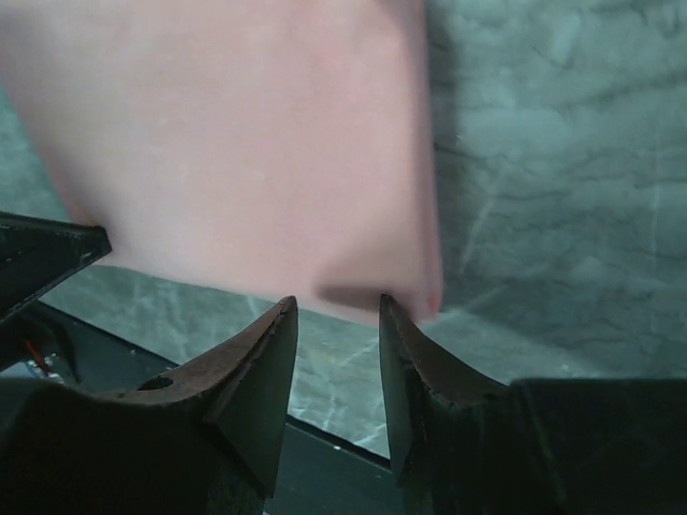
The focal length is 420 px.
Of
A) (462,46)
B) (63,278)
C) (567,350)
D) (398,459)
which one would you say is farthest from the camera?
(63,278)

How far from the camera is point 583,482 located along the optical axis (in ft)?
0.10

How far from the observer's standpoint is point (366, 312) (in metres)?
0.17

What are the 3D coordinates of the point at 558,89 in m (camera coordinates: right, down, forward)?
(0.053, -0.043, 0.108)

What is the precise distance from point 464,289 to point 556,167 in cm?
5.2

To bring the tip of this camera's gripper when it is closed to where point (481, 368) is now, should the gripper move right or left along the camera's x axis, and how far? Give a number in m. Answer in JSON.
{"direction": "right", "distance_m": 0.055}

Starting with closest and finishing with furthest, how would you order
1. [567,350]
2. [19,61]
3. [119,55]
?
[567,350]
[119,55]
[19,61]

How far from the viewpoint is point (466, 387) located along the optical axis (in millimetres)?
73

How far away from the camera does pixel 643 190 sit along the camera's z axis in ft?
0.36

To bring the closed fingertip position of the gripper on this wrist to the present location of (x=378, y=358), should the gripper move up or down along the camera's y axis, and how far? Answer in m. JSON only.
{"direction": "down", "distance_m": 0.028}

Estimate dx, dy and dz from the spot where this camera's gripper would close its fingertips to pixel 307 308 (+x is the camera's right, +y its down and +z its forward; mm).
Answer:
(-14, 4, 32)

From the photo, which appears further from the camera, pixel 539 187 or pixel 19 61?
pixel 19 61

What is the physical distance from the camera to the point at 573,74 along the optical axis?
105 mm

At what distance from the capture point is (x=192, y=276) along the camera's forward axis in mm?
218

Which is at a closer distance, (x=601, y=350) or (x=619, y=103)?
(x=619, y=103)

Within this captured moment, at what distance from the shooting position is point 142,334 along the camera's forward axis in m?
0.30

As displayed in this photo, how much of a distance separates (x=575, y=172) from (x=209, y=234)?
14.8 cm

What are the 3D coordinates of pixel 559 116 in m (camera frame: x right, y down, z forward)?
(0.055, -0.037, 0.111)

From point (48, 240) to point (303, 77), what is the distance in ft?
0.61

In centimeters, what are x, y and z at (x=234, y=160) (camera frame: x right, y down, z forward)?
(-4.5, -3.6, 16.1)

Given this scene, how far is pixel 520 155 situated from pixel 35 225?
0.24 meters

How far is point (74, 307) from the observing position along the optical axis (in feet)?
1.14

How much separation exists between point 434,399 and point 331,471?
219 mm

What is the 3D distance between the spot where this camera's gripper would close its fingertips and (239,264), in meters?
0.06

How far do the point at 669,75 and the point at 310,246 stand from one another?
0.12m

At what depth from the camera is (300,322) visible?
205 millimetres
